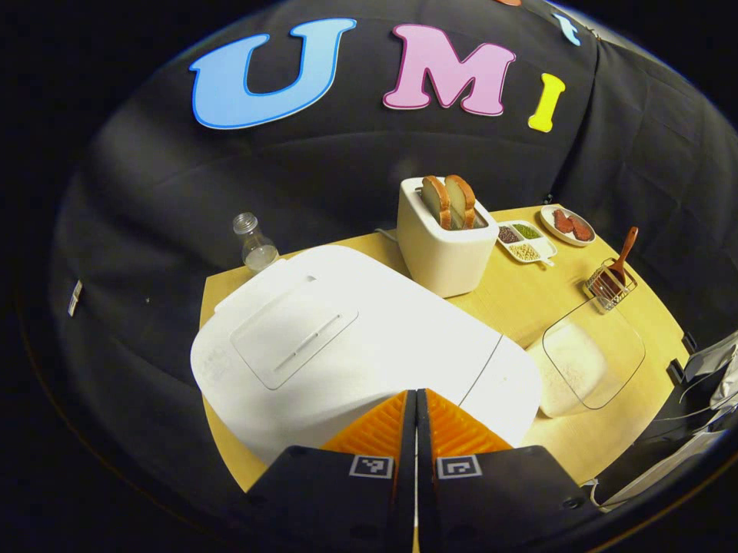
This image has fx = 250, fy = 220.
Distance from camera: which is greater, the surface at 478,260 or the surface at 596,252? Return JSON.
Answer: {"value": "surface at 596,252"}
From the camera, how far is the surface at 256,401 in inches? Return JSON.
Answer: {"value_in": 5.5}
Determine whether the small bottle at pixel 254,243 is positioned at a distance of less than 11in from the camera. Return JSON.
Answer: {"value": false}
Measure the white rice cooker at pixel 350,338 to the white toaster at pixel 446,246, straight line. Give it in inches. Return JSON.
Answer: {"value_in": 9.3}
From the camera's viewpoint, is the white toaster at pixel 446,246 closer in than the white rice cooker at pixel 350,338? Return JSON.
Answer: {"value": false}
